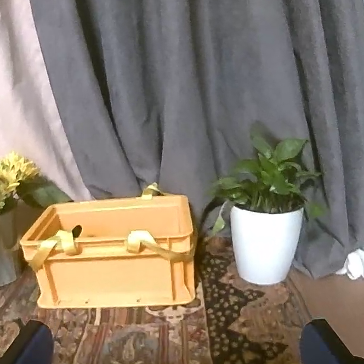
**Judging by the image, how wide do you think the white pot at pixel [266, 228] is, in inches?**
I'd estimate 5 inches.

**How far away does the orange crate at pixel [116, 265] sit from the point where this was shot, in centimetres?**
56 centimetres.

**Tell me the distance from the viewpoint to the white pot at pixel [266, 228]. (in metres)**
That's 0.58 metres.

